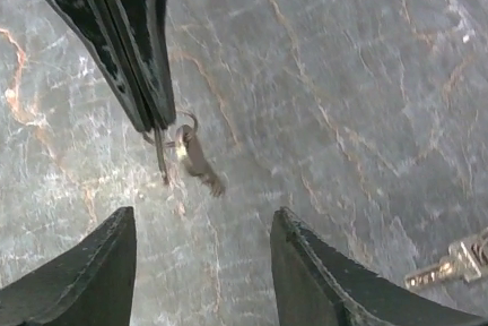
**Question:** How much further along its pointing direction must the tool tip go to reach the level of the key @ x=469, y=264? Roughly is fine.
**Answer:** 0.02 meters.

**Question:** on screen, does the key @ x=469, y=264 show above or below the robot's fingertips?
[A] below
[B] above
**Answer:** [A] below

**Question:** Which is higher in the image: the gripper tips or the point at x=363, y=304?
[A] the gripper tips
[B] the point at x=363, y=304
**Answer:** [A] the gripper tips

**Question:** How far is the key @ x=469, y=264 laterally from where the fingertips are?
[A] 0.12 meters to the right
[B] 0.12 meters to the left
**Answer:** [A] 0.12 meters to the right

